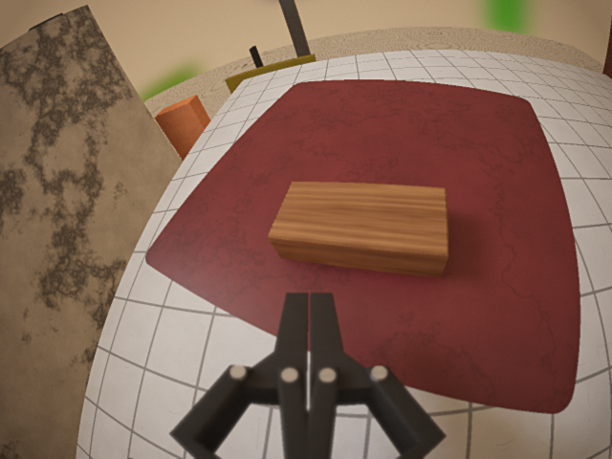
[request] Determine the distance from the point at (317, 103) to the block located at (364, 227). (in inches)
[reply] 8.8 in
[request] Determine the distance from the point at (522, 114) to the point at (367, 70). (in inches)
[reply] 9.1 in
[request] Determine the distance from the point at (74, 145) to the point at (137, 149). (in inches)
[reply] 7.0 in
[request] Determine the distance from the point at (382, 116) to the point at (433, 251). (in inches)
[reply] 7.2 in
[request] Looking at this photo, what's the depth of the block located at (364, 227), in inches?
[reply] 5.4 in
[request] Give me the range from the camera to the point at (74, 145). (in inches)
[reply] 13.7 in
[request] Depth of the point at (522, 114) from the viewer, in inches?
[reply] 7.8 in
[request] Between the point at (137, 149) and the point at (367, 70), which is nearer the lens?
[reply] the point at (367, 70)
